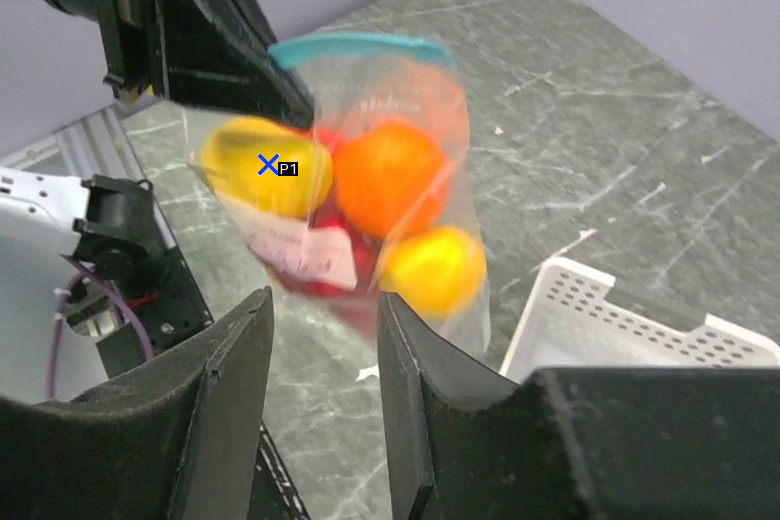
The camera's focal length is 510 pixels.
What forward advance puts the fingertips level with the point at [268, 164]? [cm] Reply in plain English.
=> For the fingertips to be even with the point at [268, 164], the arm must advance 15.0 cm.
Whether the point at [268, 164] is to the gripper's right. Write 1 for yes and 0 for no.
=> 0
